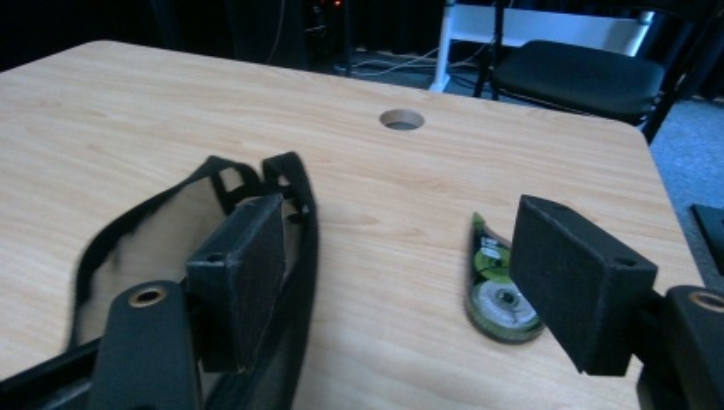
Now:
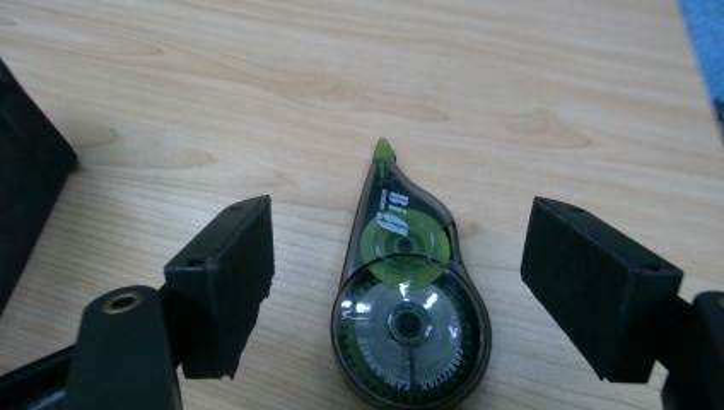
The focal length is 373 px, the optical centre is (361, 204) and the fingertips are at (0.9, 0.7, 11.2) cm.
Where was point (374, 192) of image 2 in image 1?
[476, 238]
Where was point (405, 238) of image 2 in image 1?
[498, 260]
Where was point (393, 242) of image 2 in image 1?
[492, 261]
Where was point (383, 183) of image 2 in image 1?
[481, 234]
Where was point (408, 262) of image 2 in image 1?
[502, 270]
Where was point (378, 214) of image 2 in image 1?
[481, 248]
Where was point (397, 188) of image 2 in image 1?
[489, 236]
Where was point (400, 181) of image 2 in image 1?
[489, 234]
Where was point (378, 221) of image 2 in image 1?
[482, 251]
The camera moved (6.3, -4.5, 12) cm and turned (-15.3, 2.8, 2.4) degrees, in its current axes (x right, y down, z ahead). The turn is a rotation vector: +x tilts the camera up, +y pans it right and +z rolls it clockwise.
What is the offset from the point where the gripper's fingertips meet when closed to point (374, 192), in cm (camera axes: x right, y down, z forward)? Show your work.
Same point in image 1: (476, 238)
Lens distortion: small
Without the rotation = (476, 238) rotated by (15.3, -2.8, -2.4) degrees = (457, 133)
Shift in x = 457 - 374 = 83 px
Pixels from centre = 457 - 361 = 96 px
Depth = (focal length · move right - pixels from centre · move ahead) / shift = (373 · 6.3 - 96 · 12) / 83 = (2349.9 - 1152) / 83 = 1197.9 / 83 = 14.4 cm
Right of the camera = (x - centre x) · depth / focal length = (374 - 361) · 14.4 / 373 = 0.5 cm
Down from the camera = (y - centre y) · depth / focal length = (192 - 204) · 14.4 / 373 = -0.5 cm
Offset = (right, down, depth) - fingertips = (0.5, -0.5, 14.4) - (0.9, 0.7, 11.2) = (-0.4, -1.2, 3.2) cm
Between the fingers? no
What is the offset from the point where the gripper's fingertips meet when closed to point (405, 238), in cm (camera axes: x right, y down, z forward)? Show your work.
Same point in image 1: (498, 260)
Lens distortion: small
Without the rotation = (498, 260) rotated by (15.3, -2.8, -2.4) degrees = (477, 154)
Shift in y = 154 - 238 = -84 px
Pixels from centre = 154 - 204 = -50 px
Depth = (focal length · move down - pixels from centre · move ahead) / shift = (373 · (-4.5) - (-50) · 12) / (-84) = (-1678.5 - (-600)) / (-84) = -1078.5 / (-84) = 12.8 cm
Right of the camera = (x - centre x) · depth / focal length = (405 - 361) · 12.8 / 373 = 1.5 cm
Down from the camera = (y - centre y) · depth / focal length = (238 - 204) · 12.8 / 373 = 1.2 cm
Offset = (right, down, depth) - fingertips = (1.5, 1.2, 12.8) - (0.9, 0.7, 11.2) = (0.6, 0.5, 1.6) cm
Between the fingers? maybe
